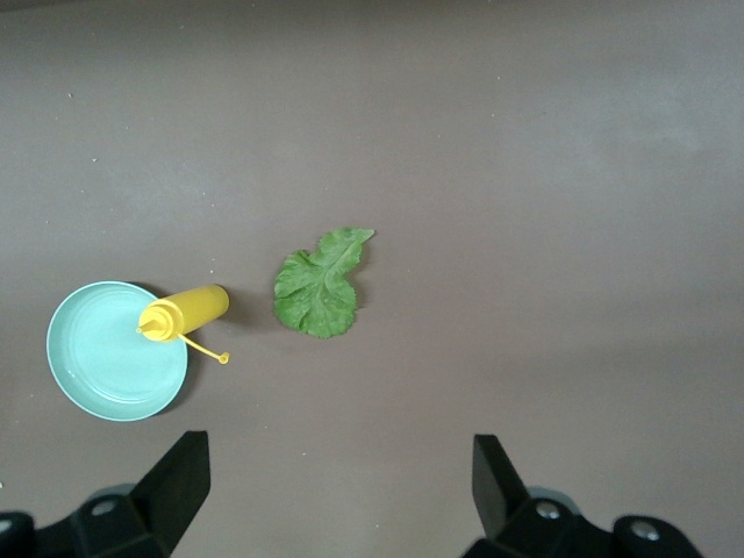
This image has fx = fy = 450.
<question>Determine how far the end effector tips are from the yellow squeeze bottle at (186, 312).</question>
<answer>The yellow squeeze bottle at (186, 312) is 38.8 cm away.</answer>
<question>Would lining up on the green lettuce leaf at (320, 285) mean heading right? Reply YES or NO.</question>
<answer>NO</answer>
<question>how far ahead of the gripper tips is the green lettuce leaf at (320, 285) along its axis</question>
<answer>Around 43.6 cm forward.</answer>
